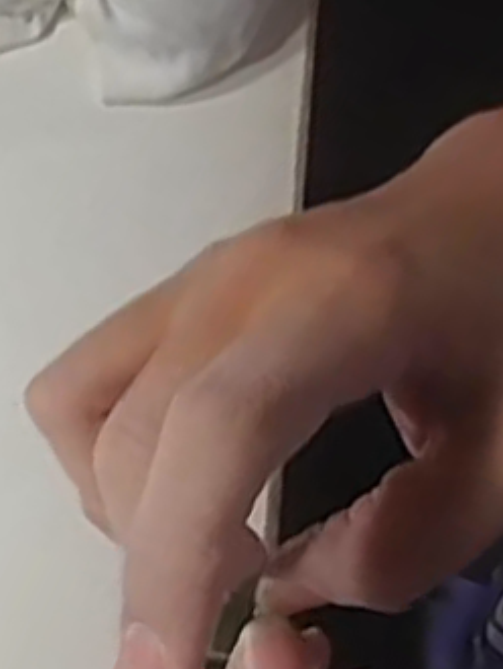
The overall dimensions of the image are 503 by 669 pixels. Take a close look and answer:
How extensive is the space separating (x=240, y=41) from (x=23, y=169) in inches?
3.23

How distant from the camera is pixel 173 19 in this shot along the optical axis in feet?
1.213

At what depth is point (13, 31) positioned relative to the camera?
396 millimetres

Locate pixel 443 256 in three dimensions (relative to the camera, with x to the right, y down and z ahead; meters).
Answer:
(0.036, -0.014, 0.222)

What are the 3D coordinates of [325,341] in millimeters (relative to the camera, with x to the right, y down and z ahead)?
(12, 1, 193)

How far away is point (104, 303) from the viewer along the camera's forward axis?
14.97 inches

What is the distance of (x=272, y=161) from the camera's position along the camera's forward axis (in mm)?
395

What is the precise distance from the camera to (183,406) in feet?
0.589

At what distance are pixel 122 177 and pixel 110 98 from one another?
2.6 centimetres

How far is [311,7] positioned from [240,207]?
0.072 metres

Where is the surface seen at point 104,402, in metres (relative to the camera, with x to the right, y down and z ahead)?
(-0.028, 0.013, 0.220)

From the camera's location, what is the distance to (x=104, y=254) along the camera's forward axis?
15.19 inches

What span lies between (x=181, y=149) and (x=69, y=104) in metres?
0.040

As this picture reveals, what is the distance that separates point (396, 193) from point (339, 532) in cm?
6.9

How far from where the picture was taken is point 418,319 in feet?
0.684

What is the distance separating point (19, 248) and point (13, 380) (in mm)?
45

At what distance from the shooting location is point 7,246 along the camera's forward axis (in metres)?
0.385

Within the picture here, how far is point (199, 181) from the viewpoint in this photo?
0.393m
